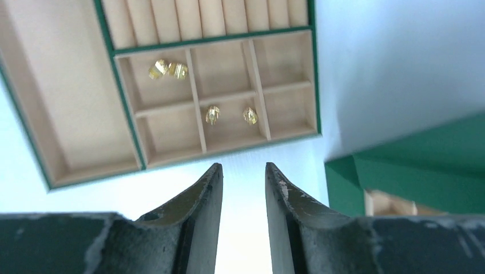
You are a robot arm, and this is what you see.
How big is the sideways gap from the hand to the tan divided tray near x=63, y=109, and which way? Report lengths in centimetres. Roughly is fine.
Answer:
13 cm to the left.
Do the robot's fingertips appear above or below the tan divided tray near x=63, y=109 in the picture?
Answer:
Below.
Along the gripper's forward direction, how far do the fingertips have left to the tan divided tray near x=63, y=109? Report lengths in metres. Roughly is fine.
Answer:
0.05 m.
